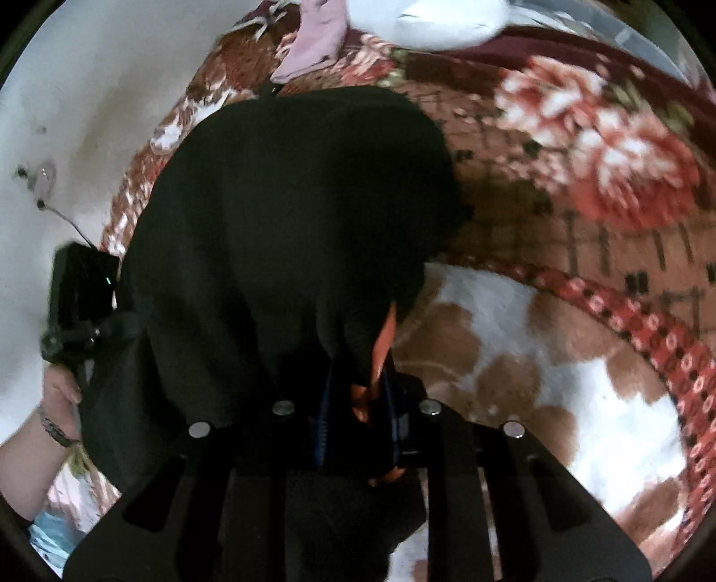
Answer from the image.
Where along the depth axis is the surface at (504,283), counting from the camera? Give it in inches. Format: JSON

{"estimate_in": 5.6}

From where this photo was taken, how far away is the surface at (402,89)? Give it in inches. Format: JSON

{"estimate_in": 9.7}

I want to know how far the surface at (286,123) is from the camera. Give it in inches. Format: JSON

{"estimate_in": 4.7}

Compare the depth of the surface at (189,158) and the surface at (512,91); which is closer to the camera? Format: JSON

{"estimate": "surface at (189,158)"}

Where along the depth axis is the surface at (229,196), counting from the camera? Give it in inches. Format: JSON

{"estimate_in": 4.9}

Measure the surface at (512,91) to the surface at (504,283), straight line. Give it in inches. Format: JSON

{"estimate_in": 6.5}

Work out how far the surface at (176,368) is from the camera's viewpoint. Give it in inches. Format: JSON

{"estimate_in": 5.1}

